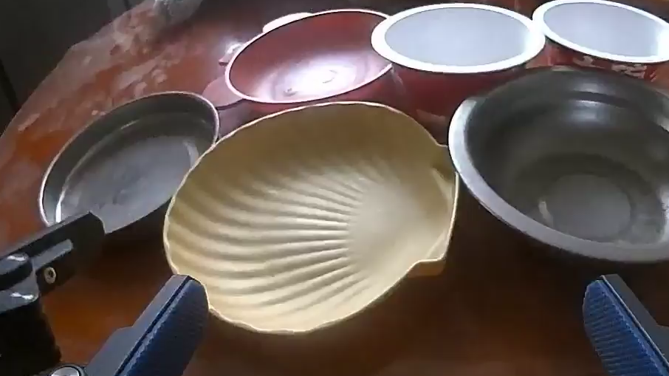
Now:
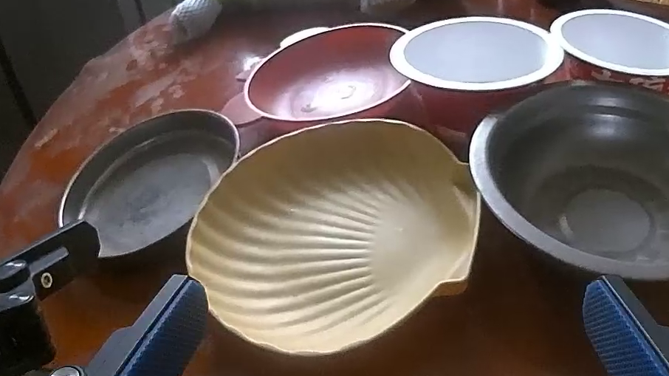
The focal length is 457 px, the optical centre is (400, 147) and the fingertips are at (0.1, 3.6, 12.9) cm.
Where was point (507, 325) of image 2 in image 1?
[486, 307]
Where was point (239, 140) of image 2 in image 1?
[219, 122]
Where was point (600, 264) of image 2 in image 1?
[582, 247]
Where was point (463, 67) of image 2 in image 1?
[444, 52]
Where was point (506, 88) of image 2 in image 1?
[486, 72]
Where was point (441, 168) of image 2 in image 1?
[421, 150]
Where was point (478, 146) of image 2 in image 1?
[458, 129]
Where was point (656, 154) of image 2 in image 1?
[637, 140]
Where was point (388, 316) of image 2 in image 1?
[365, 296]
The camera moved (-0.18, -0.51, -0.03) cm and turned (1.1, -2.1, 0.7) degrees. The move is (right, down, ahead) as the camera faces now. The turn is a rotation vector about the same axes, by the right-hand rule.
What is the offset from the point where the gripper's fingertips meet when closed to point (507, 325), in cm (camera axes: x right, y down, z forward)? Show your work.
Same point in image 1: (486, 307)
Lens distortion: too large to triangulate
Depth ~ 18.4 cm
Right of the camera ~ 4.7 cm
Down from the camera ~ 7.7 cm
From the fingertips = (right, down, depth) - fingertips = (4.7, 7.7, 18.4) - (0.1, 3.6, 12.9) = (4.6, 4.1, 5.5) cm
If I closed now, would that point be between the fingertips? no
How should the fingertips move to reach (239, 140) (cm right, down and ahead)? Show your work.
Same point in image 1: (219, 122)
Lens distortion: small
Corrected for the turn = (219, 122) rotated by (-1.1, 2.1, -0.7) degrees = (238, 133)
Disparity in y = 133 - 140 = -7 px, too small to triangulate
Depth ~ 27.3 cm
Right of the camera ~ -10.1 cm
Down from the camera ~ -0.4 cm
From the fingertips = (right, down, depth) - fingertips = (-10.1, -0.4, 27.3) - (0.1, 3.6, 12.9) = (-10.2, -4.0, 14.4) cm
If I closed now, would that point be between the fingertips? no
